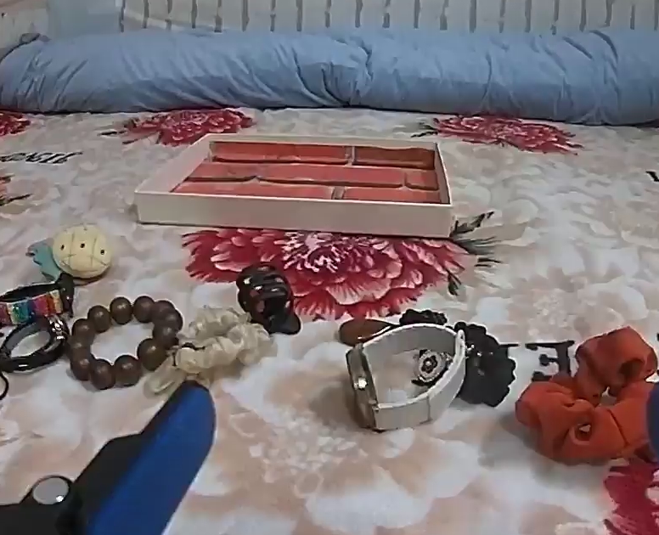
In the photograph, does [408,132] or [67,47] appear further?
[67,47]

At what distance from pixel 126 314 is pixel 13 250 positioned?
20.9 centimetres

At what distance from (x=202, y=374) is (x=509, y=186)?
0.457 m

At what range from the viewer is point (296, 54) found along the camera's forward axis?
1016mm

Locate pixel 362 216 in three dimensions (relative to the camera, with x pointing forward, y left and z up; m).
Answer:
(0.501, -0.031, 0.048)

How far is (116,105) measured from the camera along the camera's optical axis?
3.493 ft

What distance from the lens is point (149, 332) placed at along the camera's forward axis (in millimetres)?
374

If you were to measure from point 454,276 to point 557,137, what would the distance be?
0.563 m

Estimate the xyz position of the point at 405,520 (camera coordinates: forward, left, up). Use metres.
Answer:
(0.216, -0.030, -0.115)

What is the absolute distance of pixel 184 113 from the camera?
1015 millimetres

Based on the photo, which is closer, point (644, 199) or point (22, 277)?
point (22, 277)

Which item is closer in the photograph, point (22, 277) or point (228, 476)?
point (228, 476)

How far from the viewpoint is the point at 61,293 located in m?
0.384

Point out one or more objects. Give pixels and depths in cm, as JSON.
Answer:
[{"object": "cream plush charm", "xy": [83, 252], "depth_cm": 41.6}, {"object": "rainbow-strap watch", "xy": [32, 305], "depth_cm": 36.9}, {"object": "cream scrunchie", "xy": [219, 346], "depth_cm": 29.7}, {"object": "rolled blue quilt", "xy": [385, 74], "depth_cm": 99.2}, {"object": "orange scrunchie", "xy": [584, 405], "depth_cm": 23.6}, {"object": "white-strap watch", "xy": [406, 380], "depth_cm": 31.9}]

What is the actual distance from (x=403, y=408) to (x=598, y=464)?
10.9 cm

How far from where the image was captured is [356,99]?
1015mm

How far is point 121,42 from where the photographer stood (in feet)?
3.612

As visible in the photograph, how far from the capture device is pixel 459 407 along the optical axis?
295 millimetres
